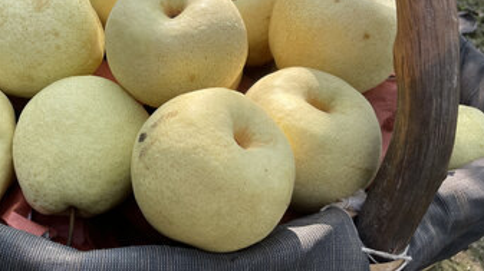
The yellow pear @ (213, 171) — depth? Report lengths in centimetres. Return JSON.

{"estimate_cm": 43.7}

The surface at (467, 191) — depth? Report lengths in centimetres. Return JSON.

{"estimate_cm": 48.1}

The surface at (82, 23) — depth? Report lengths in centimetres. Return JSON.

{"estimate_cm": 55.1}

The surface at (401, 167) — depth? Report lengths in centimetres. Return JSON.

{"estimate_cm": 44.3}

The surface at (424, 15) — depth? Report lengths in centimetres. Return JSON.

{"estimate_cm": 43.6}

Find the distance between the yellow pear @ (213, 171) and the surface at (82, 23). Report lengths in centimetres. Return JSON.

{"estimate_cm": 16.3}

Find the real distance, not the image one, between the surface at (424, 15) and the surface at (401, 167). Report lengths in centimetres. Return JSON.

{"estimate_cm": 8.3}

